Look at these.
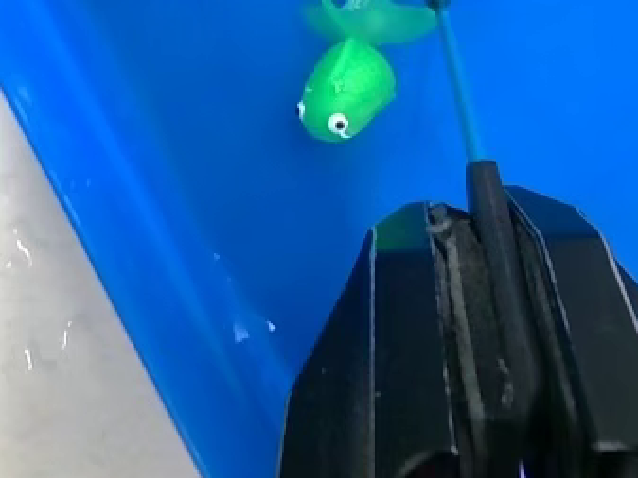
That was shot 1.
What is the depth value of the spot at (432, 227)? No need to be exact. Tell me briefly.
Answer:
About 3 inches.
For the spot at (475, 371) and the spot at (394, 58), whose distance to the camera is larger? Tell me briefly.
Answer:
The spot at (394, 58) is further away.
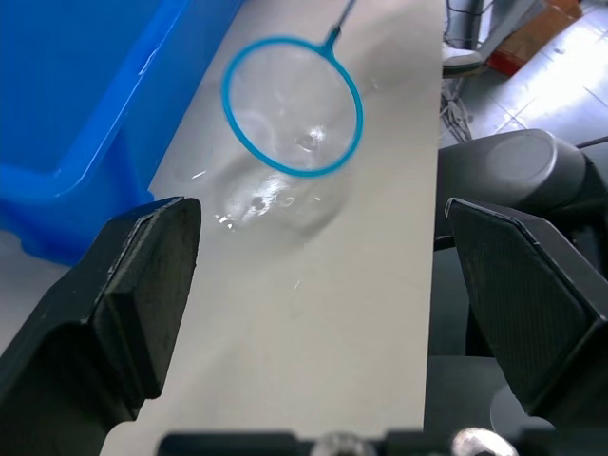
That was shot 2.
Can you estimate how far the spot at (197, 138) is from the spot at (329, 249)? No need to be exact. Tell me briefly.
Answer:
Close to 5 inches.
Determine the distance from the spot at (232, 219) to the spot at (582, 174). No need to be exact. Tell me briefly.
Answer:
12 inches
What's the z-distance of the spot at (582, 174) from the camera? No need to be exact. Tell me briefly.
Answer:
Its depth is about 13 inches.
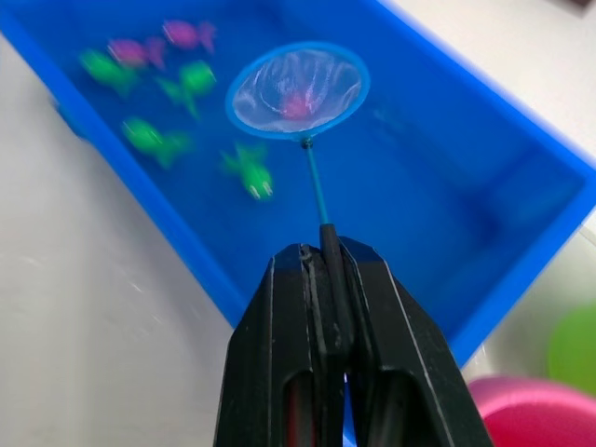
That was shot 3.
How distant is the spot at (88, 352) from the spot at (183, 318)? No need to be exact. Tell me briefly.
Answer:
roughly 2 inches
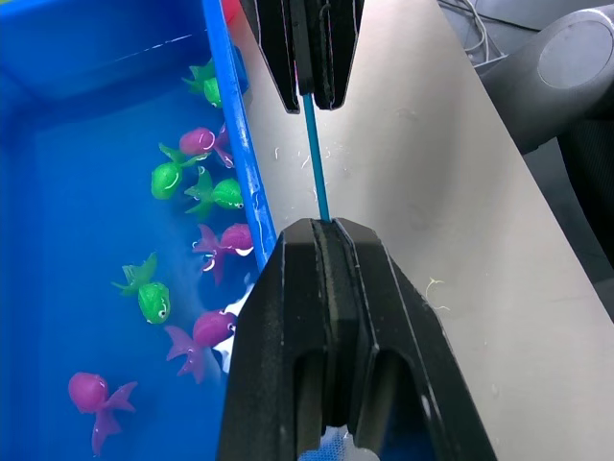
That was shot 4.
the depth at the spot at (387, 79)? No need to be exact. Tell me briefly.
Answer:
It's about 12 inches away.
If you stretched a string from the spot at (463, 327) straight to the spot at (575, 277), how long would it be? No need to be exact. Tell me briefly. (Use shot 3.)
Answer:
They're about 5 inches apart.
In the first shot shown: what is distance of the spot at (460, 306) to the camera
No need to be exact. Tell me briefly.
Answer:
The depth is 3 inches.
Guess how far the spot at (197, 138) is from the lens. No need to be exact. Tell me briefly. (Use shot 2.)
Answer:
Around 10 inches.
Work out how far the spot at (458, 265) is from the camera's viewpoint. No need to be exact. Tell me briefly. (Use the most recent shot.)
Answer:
Around 9 inches.
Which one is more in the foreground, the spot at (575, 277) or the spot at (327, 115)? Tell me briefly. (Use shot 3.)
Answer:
The spot at (327, 115) is closest.
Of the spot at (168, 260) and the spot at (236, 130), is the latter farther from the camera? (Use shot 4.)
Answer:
No.
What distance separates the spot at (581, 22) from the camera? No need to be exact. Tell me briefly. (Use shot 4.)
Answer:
The depth is 12 inches.
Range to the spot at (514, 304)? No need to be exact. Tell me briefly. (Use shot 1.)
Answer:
3 inches from the camera.
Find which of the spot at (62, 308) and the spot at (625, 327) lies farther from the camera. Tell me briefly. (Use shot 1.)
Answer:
The more distant is the spot at (62, 308).
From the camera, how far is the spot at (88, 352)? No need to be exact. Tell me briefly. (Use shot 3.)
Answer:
Depth: 8 inches.
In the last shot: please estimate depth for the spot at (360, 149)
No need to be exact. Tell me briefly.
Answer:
That's 11 inches.
